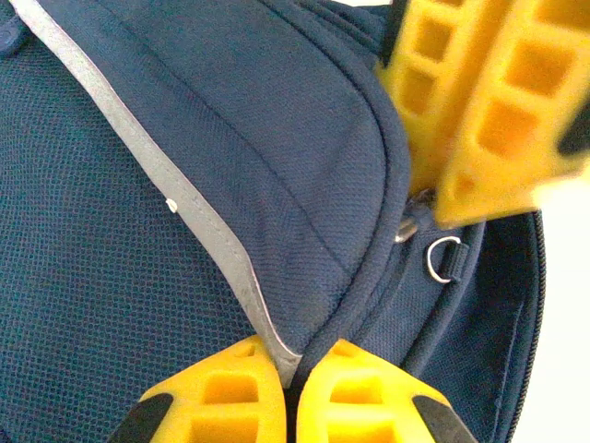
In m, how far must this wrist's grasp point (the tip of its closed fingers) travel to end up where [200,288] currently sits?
0.04

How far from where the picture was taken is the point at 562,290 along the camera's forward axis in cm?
17.2

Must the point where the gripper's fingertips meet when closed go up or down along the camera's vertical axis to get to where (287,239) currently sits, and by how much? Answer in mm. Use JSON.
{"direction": "up", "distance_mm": 31}

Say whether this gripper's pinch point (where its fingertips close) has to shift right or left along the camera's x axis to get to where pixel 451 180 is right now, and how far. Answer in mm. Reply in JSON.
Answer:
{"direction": "right", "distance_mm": 37}

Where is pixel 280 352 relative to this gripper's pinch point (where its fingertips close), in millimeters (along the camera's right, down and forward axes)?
(-3, -6, -13)

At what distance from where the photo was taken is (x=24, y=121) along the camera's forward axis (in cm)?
14.6

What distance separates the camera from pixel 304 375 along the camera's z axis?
0.07m

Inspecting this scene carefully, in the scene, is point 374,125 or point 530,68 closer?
point 530,68

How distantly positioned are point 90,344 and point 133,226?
40 mm

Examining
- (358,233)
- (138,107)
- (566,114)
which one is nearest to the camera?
(566,114)

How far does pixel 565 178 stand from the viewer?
0.06m

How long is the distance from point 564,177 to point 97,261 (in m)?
0.13

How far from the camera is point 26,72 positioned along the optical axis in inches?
6.01

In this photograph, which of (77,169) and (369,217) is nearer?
(369,217)

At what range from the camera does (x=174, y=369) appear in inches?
4.25

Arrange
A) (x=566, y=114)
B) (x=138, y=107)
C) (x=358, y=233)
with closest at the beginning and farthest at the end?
(x=566, y=114) → (x=358, y=233) → (x=138, y=107)

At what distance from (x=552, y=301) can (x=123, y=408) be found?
18.8 centimetres

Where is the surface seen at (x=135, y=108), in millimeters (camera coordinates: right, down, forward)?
(-49, -37, 115)

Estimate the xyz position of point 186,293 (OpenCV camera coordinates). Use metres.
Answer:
(-0.032, 0.022, 0.114)

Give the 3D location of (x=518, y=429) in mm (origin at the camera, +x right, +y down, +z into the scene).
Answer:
(102, 91, 159)

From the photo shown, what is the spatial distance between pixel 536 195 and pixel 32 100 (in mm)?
179

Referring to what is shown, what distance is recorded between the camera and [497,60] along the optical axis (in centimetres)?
6.8

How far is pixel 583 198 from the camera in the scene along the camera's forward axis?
0.612 feet

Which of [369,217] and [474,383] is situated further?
[474,383]

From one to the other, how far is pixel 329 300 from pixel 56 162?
0.399 ft

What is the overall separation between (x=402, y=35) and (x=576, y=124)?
44 mm

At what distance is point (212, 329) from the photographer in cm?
11.0
